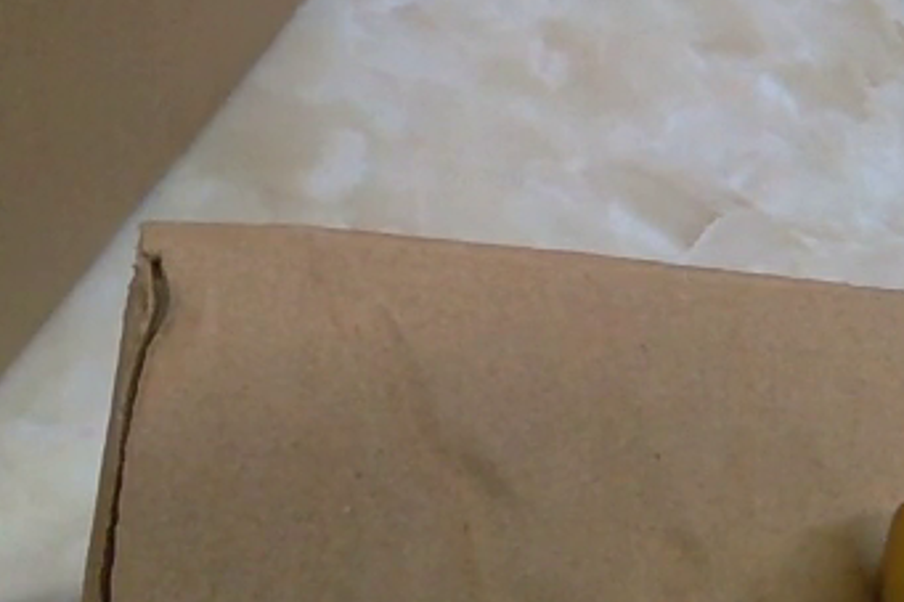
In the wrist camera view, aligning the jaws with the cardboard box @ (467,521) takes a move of 0.1 inches right and 0.2 inches up.
